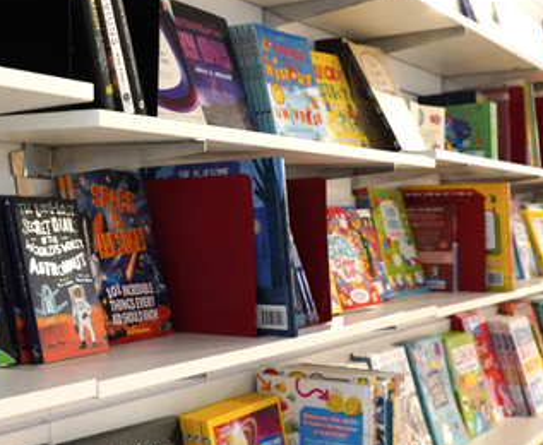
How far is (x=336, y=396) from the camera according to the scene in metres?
1.60

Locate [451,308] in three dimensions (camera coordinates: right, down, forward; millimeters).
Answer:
(449, 216, 1972)

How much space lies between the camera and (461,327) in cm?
276

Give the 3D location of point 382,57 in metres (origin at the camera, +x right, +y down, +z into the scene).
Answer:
(0.30, -0.45, 2.15)

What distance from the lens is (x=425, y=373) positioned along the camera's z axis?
7.60 feet

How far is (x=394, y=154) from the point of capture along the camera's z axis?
1.76m

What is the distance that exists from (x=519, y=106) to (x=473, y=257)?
69 centimetres

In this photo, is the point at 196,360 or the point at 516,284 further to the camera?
the point at 516,284

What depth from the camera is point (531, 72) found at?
277cm

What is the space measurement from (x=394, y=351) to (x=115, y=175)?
42.2 inches

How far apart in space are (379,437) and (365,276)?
50 centimetres

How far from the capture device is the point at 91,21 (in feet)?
3.34

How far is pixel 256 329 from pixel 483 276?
1134 mm

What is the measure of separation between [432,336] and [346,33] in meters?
0.98

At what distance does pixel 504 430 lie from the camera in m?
2.52

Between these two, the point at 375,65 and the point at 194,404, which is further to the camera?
the point at 375,65

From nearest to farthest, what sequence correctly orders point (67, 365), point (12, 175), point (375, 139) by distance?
point (67, 365) < point (12, 175) < point (375, 139)

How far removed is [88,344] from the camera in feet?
3.98

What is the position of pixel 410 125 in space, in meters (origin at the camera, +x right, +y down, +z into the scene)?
(0.35, -0.25, 2.02)

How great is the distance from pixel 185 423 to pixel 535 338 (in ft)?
6.47

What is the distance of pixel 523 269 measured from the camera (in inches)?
111

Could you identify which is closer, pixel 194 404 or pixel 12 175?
pixel 12 175

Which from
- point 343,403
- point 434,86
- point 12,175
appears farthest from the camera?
point 434,86
